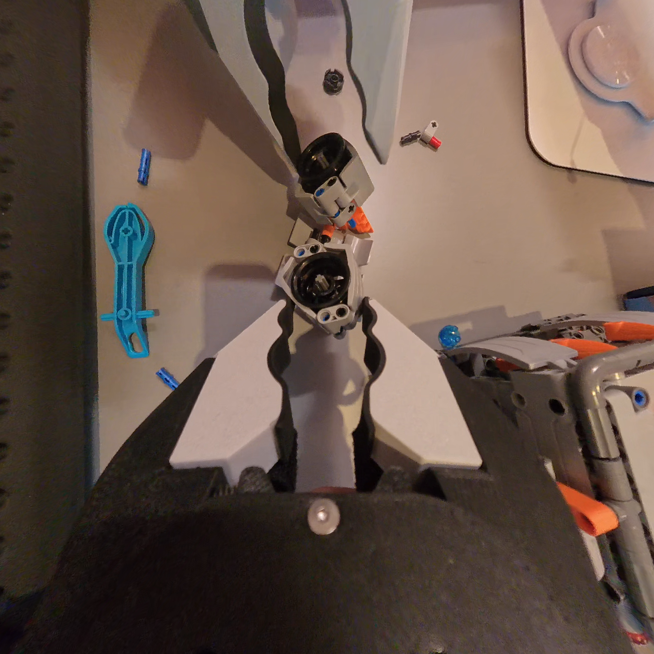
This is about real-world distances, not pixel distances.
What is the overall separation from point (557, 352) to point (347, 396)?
0.396 feet

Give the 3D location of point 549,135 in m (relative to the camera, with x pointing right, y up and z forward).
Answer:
(0.198, 0.170, 0.244)

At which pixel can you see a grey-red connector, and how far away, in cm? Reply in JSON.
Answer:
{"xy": [423, 136], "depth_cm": 22.1}

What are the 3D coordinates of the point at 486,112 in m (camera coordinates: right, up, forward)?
(0.140, 0.187, 0.240)

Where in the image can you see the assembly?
(339, 226)

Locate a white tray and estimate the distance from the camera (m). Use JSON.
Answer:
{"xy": [566, 124], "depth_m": 0.248}

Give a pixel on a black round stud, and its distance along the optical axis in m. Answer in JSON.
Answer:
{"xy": [333, 81], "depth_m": 0.213}

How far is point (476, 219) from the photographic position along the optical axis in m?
0.23

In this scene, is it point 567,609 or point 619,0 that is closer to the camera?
point 567,609

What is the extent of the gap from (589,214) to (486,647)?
0.33 meters

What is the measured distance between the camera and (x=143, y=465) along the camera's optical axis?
0.199 ft

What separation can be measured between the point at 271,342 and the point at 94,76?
244 mm

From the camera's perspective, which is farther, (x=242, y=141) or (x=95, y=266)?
(x=242, y=141)

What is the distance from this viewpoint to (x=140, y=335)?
166 mm

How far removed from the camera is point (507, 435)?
0.225 ft

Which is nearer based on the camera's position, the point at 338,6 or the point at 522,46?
the point at 338,6

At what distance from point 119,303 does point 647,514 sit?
251 millimetres

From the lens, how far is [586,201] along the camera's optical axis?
24.7cm

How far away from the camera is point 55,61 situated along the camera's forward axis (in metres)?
0.17

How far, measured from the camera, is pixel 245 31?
0.12 m

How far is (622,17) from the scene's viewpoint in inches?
10.61
